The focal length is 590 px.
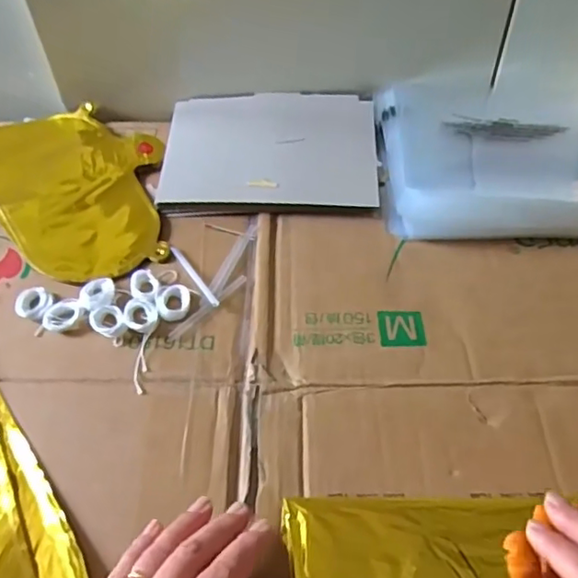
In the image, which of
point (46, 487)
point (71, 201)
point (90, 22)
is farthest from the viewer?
point (90, 22)

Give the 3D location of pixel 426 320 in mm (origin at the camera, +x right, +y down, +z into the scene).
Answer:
(104, 24, 449)

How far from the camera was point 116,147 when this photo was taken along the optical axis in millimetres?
590

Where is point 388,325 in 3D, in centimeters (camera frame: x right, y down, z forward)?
(7.6, 2.7, 44.8)

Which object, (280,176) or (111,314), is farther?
(280,176)

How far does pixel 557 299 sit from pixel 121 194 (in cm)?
38.8

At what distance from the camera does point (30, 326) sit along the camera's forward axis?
45.2cm

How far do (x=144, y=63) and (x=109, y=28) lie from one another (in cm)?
5.6

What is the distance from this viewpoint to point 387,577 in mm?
326

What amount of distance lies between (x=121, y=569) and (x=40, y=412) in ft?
0.46

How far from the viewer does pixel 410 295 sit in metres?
0.47

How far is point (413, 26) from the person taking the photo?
0.76 metres

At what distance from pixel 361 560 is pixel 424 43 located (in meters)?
0.65

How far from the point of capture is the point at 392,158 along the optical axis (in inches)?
21.83

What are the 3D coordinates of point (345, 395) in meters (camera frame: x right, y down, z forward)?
(0.039, 0.073, 0.409)

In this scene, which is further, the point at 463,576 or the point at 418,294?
the point at 418,294

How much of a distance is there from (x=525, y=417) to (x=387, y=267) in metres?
0.16

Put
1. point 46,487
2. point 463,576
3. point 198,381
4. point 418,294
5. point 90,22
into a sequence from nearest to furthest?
point 463,576
point 46,487
point 198,381
point 418,294
point 90,22

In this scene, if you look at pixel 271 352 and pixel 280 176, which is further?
pixel 280 176

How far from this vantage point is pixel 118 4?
637 mm

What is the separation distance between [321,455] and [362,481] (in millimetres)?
30

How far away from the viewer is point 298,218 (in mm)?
529

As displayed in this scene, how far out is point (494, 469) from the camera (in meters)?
0.37
